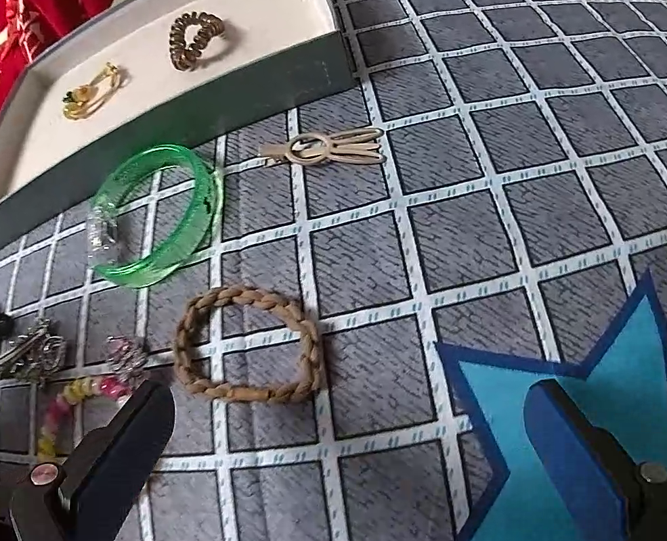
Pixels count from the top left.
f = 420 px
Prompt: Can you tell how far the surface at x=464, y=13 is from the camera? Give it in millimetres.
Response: 207 millimetres, roughly.

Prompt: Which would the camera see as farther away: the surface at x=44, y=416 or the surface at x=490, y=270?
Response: It would be the surface at x=44, y=416.

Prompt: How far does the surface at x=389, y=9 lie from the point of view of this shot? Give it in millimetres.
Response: Its depth is about 223 millimetres.

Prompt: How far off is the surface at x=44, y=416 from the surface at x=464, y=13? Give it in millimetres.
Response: I'd say 321 millimetres.

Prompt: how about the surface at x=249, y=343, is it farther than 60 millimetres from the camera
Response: Yes

